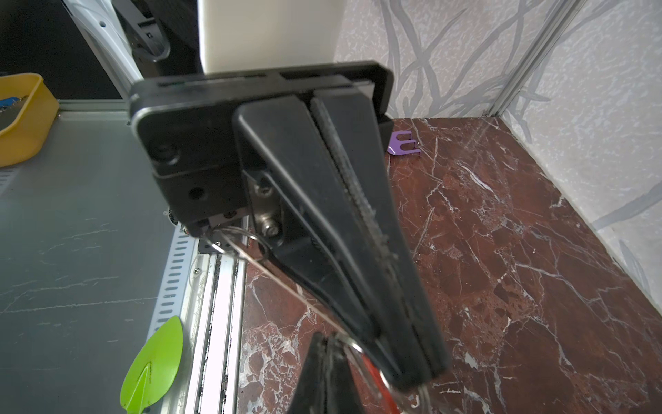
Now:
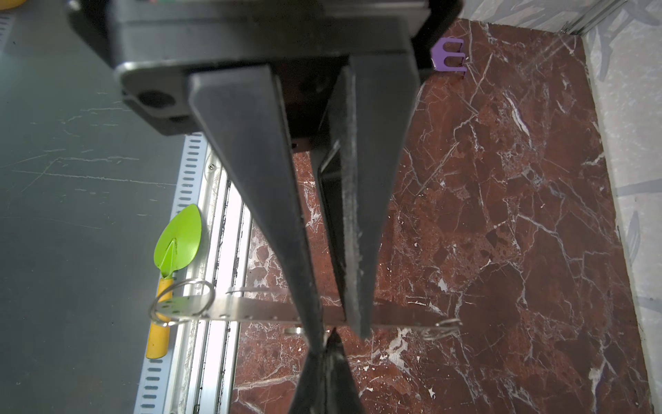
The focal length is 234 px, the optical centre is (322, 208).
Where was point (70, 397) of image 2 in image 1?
out of view
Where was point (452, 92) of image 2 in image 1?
[415, 169]
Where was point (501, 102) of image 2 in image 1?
[458, 170]
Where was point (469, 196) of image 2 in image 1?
[461, 255]
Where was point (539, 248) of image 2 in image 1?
[552, 294]
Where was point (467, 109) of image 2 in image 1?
[431, 179]
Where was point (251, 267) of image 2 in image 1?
[243, 384]
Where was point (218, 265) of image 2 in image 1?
[202, 390]
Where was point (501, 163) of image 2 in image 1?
[478, 218]
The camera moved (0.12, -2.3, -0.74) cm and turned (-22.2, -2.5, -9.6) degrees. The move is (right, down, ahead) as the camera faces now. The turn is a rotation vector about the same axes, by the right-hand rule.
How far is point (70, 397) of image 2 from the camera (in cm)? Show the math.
Match in image 1: out of view, so can't triangulate
Estimated depth ~ 32.8 cm
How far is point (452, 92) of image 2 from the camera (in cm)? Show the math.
Match in image 1: (415, 169)
Lens distortion: small, but non-square pixels can throw off triangulation
Estimated depth ~ 48.4 cm
